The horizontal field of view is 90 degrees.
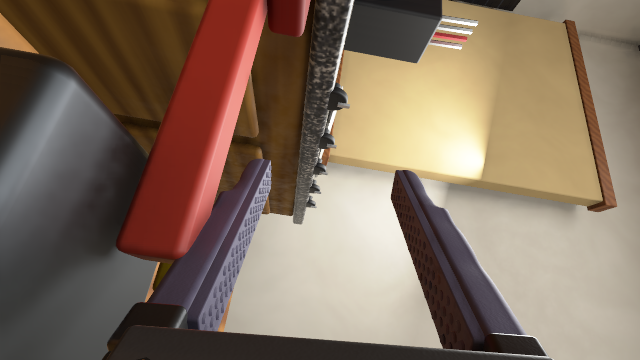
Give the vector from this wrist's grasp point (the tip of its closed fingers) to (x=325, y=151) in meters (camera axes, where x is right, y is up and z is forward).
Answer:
(0.018, 0.127, 1.256)

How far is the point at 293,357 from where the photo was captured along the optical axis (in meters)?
0.056

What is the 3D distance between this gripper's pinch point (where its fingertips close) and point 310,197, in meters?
0.791

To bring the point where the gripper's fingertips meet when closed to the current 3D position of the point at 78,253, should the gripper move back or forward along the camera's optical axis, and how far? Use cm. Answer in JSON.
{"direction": "back", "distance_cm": 8.4}

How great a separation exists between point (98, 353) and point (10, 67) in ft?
0.284

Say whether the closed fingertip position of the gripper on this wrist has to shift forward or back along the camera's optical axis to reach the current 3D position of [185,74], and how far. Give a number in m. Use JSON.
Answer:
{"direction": "back", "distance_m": 0.055}

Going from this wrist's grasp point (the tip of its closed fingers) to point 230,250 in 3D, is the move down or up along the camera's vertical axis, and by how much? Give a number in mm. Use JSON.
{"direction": "down", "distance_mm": 22}

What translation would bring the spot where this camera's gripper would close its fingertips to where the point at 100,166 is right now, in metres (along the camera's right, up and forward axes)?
(-0.066, 0.003, -0.081)

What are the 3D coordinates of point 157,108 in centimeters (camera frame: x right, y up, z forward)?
(-27.9, 12.3, 54.8)

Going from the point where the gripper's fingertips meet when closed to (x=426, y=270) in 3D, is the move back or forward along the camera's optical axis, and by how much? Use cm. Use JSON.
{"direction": "back", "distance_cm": 6.1}

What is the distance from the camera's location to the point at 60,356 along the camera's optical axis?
0.084m

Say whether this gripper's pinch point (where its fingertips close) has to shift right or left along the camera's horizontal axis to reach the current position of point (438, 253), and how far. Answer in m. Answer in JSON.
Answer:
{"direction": "right", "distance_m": 0.032}

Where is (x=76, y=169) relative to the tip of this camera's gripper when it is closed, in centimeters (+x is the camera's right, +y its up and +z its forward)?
(-6.6, 0.2, -9.0)

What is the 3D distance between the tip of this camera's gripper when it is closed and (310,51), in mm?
278

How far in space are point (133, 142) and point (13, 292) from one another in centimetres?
5.1

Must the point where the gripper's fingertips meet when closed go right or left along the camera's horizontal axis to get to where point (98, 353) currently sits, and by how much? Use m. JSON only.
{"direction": "left", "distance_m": 0.077}

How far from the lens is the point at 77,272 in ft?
0.280

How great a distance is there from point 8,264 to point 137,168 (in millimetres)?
47

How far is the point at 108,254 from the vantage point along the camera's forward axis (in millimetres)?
98

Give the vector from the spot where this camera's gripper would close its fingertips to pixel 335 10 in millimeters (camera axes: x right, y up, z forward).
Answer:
(10, 175, 162)
